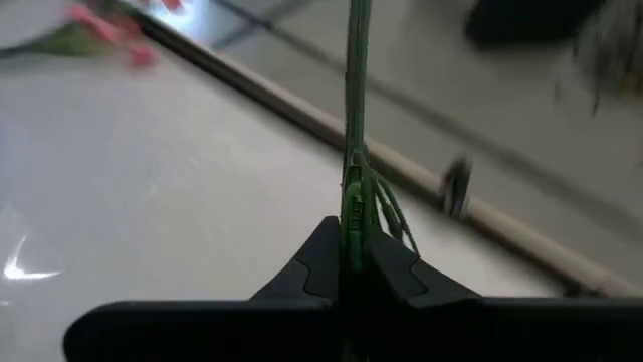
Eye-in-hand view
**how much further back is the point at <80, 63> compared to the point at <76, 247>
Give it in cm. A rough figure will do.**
14 cm

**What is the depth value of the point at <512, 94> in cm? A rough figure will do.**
170 cm

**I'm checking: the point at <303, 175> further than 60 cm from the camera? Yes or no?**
no

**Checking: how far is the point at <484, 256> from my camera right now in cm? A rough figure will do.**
36 cm

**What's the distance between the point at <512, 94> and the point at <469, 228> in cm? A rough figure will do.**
164 cm

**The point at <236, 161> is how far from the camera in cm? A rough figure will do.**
39 cm

